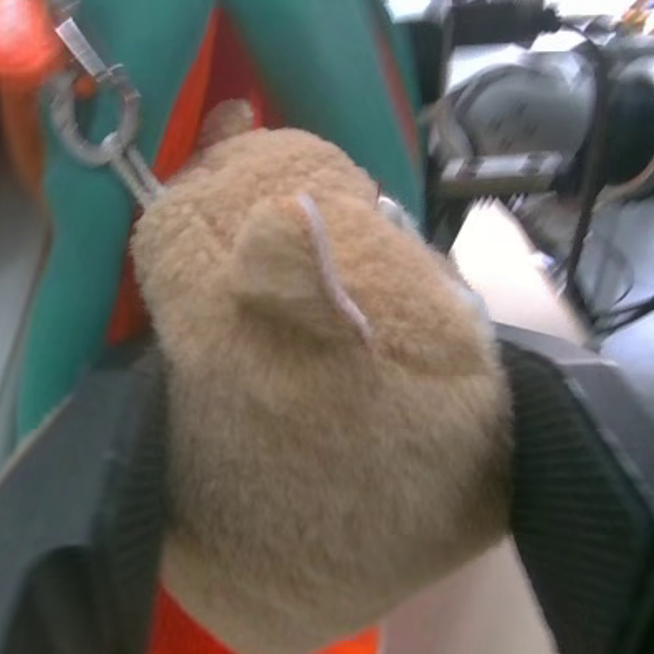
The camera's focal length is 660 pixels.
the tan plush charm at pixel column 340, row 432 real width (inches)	1.6
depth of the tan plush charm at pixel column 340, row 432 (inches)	3.1
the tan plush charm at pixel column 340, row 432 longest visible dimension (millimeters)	70
